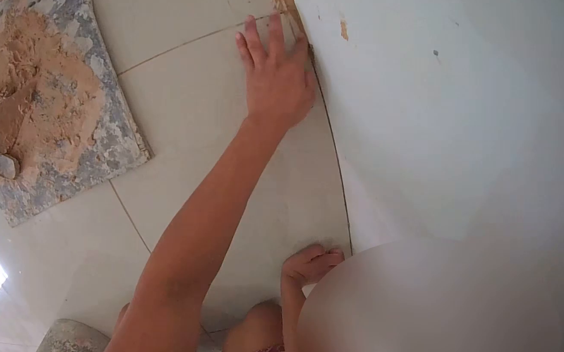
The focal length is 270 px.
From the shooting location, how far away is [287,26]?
0.352 m

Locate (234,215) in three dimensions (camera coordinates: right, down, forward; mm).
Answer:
(-57, 47, 314)

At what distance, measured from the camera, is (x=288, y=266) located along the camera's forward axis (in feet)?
1.617

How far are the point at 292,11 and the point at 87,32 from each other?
0.325m

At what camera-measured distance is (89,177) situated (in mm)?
369

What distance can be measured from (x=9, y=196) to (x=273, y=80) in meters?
0.581

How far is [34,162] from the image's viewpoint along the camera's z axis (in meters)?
0.330

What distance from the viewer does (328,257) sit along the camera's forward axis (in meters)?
0.499

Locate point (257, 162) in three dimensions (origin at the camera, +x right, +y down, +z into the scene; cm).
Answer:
(-2.9, -1.6, 32.0)

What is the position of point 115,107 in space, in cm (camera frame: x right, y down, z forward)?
(-25.2, -11.1, 34.0)

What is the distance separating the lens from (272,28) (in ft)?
1.073

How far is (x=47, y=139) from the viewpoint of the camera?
32.4 centimetres

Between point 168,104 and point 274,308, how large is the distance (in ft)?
1.428

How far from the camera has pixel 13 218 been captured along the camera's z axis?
0.346 meters

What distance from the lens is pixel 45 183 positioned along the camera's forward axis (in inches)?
13.74
